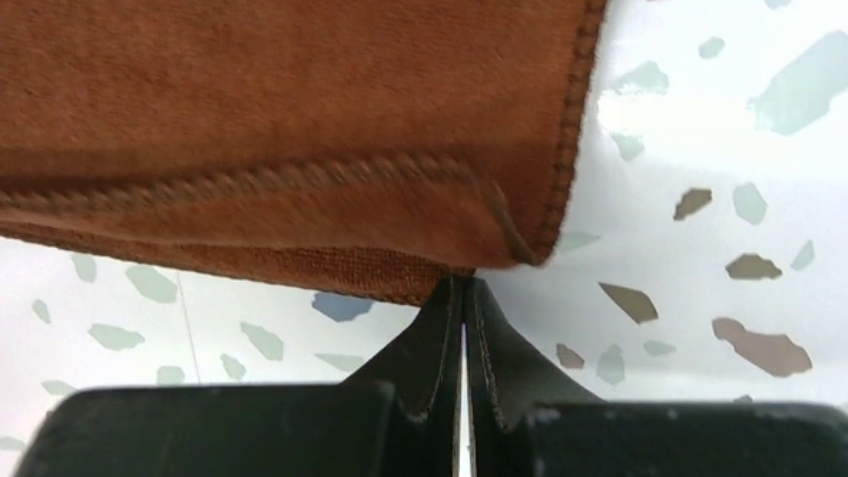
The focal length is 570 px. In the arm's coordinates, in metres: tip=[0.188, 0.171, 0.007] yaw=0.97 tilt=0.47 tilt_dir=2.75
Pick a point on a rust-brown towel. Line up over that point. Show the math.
Rust-brown towel: at (301, 79)
Spot straight below the gripper: (465, 287)
Gap right in the image ≈ -0.038 m
Gap up in the image ≈ 0.055 m
Image right, in the arm's axes = (cos(yaw), sin(yaw)) = (cos(0.97), sin(0.97)) = (0.565, 0.825)
Image up, in the arm's axes = (-sin(yaw), cos(yaw)) = (-0.825, 0.565)
Move = gap right · image right + gap up · image up = -0.038 · (0.565, 0.825) + 0.055 · (-0.825, 0.565) = (-0.067, 0.000) m
New position = tip + move = (0.188, 0.171) + (-0.067, 0.000) = (0.121, 0.171) m
Distance to move = √((-0.067)² + 0.000²) = 0.067 m
Lined up already (within 0.02 m)? 0.067 ≥ 0.02, so no
